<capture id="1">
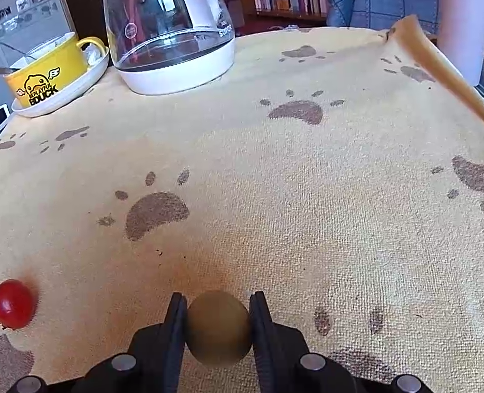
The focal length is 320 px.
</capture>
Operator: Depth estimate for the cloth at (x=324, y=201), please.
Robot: 191 mm
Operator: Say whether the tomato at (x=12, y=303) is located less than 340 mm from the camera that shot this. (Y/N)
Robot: Y
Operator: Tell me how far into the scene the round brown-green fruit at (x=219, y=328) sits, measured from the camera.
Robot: 101 mm
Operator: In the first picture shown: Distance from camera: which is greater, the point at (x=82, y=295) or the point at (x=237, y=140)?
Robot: The point at (x=237, y=140)
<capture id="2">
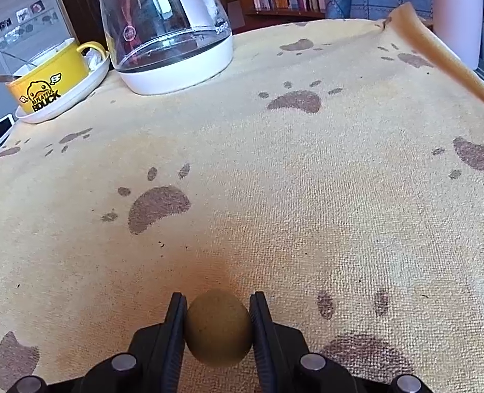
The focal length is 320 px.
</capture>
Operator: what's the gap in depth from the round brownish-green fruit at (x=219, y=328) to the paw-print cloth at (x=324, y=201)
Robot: 82 mm
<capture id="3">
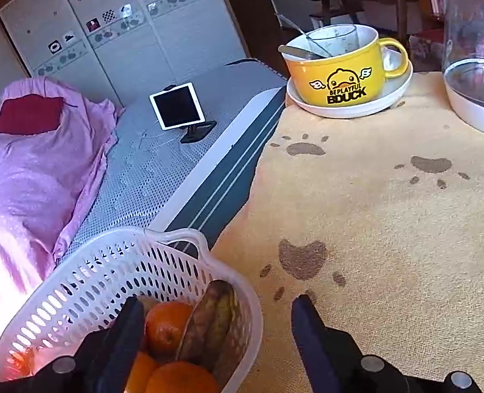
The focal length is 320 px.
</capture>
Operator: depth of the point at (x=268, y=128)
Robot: 449 mm
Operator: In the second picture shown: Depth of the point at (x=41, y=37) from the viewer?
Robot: 2627 mm
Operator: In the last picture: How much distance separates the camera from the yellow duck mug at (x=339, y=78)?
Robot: 351 mm
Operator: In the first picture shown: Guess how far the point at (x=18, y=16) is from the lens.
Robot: 2347 mm
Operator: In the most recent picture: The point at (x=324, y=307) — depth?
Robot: 209 mm
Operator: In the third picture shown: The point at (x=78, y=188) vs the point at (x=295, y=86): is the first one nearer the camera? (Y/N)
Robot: N
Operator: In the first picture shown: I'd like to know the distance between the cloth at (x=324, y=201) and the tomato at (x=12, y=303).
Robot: 197 mm
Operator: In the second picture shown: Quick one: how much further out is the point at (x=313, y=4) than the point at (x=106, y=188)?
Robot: 1132 mm
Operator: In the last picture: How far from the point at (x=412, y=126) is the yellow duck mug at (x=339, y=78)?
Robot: 102 mm
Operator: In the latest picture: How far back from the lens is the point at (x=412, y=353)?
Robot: 162 mm
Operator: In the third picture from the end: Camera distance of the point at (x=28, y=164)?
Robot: 279 mm
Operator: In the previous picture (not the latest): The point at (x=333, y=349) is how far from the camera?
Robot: 120 mm
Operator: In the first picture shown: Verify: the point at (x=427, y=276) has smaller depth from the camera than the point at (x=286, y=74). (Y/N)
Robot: Y
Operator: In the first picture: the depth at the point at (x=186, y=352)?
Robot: 134 mm
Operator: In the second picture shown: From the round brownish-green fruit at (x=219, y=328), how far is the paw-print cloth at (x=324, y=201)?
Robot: 107 mm
